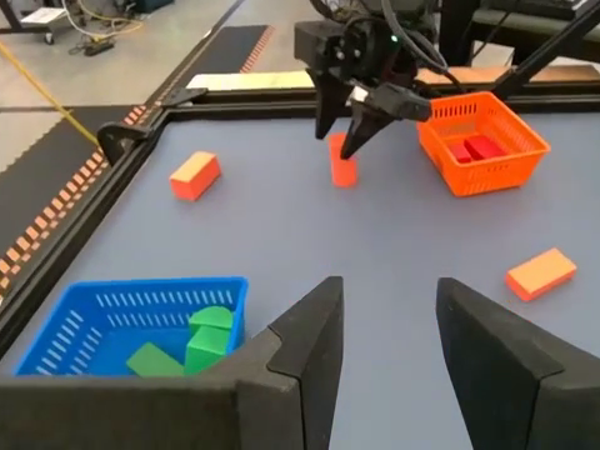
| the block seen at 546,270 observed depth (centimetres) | 37.4 |
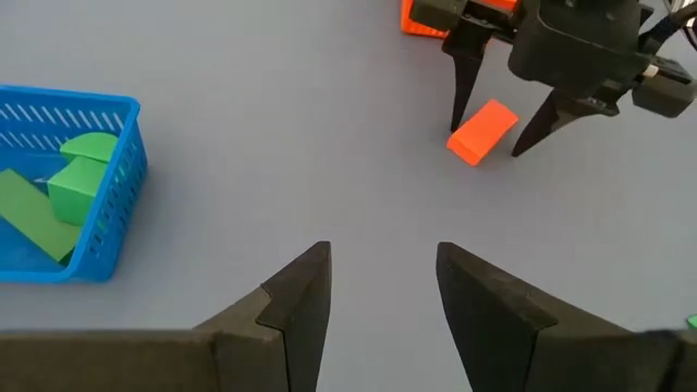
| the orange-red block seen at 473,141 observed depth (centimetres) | 27.9 |
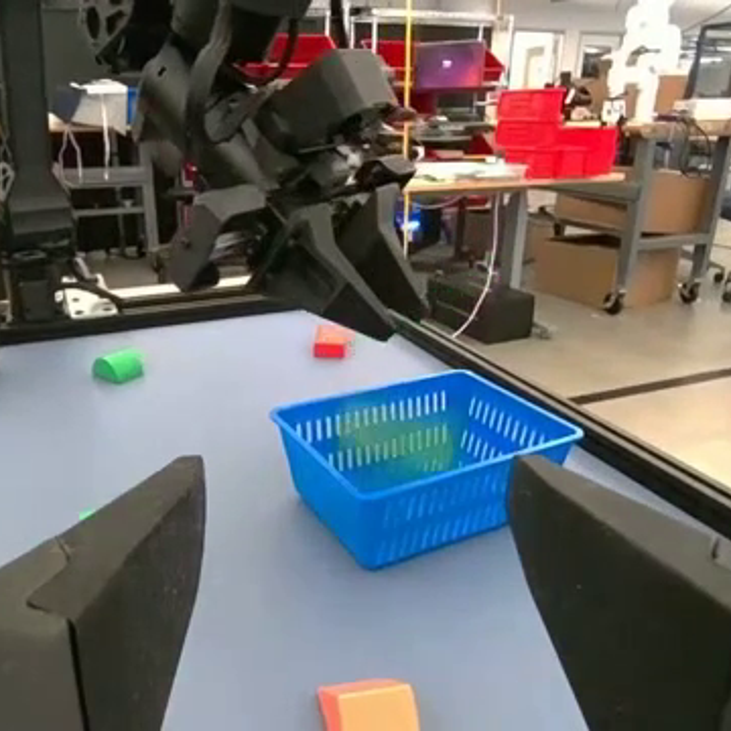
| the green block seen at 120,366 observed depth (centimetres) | 58.3 |
